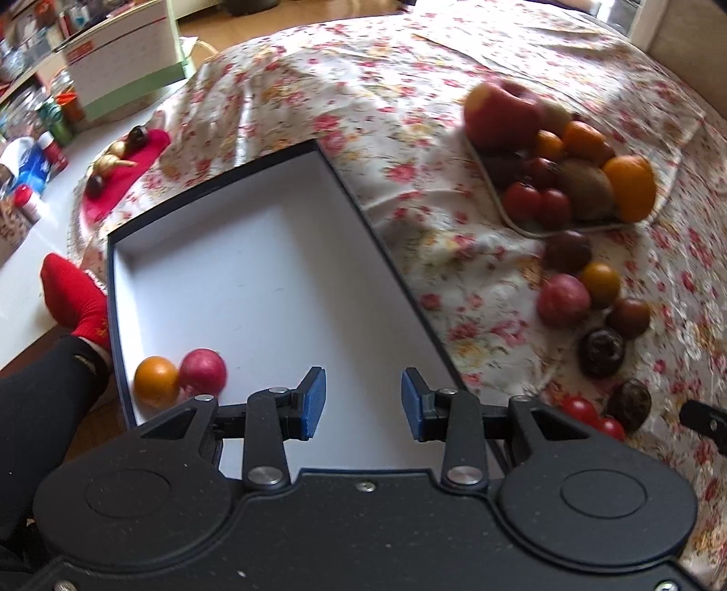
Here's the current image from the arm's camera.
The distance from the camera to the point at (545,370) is 208 millimeters.
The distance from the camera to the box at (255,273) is 261 millimeters.
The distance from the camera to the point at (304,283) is 257 millimeters.
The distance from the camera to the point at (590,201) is 240 millimeters.
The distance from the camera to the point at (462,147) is 280 millimeters.
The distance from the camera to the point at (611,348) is 197 millimeters.
